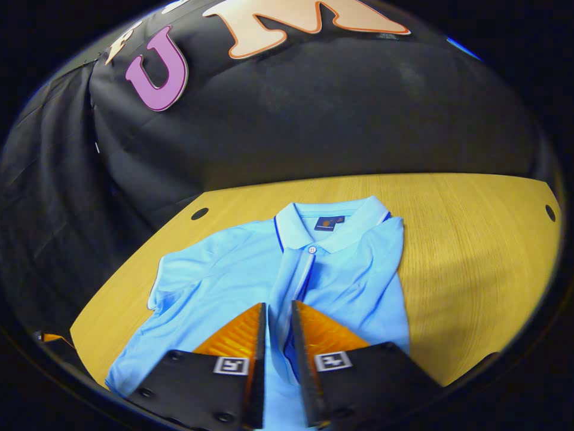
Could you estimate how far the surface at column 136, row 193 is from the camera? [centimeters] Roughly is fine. Roughly 58 centimeters from the viewpoint.
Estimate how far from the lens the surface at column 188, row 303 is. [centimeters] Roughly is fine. The surface at column 188, row 303 sits about 21 centimeters away.
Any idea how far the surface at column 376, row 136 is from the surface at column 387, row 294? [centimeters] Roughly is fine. About 29 centimeters apart.
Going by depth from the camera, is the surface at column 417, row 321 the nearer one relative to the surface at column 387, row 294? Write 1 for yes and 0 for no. 1
